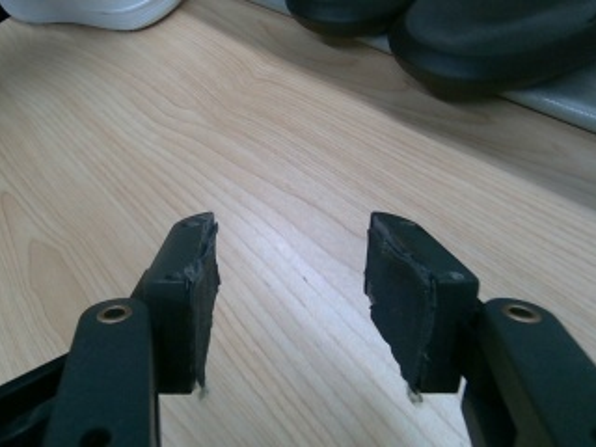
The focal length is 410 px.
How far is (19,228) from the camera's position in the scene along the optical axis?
23.7 cm

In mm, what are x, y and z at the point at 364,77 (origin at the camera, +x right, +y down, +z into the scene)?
(40, -90, 254)

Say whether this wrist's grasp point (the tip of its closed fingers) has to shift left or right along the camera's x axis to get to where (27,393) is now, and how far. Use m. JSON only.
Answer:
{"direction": "left", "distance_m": 0.041}

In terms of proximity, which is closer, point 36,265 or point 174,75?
point 36,265

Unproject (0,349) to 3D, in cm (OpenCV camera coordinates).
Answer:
(-15.3, 6.5, 19.3)

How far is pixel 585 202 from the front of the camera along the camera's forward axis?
18.6 centimetres

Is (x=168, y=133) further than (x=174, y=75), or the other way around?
(x=174, y=75)

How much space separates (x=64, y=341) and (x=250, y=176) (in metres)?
0.129

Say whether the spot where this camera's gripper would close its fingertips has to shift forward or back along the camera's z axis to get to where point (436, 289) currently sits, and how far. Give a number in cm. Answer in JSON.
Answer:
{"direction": "back", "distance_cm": 3.7}

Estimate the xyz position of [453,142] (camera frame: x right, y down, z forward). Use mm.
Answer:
(79, -42, 216)

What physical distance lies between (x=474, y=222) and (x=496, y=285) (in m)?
0.031

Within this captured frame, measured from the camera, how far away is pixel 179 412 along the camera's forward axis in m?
0.163

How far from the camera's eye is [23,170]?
26.6cm

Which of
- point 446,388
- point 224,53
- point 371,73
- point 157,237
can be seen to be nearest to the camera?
point 446,388

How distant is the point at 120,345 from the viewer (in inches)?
2.37

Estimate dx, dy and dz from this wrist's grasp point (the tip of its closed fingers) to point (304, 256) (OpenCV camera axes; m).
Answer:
(0.005, 0.007, 0.081)

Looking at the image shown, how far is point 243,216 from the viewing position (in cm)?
21.2

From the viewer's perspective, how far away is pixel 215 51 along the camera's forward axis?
0.983 feet

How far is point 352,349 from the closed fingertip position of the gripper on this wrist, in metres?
0.073

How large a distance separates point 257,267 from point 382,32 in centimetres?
16.7

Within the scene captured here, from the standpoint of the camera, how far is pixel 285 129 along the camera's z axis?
0.241 metres

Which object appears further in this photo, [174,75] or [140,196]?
[174,75]

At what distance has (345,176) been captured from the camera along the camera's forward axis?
21.5cm

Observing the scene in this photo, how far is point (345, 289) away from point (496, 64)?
124 millimetres

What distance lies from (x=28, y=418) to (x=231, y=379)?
0.382 ft

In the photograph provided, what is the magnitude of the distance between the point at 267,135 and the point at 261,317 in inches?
4.46

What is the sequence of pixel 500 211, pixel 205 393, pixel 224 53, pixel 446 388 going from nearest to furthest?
pixel 446 388, pixel 205 393, pixel 500 211, pixel 224 53
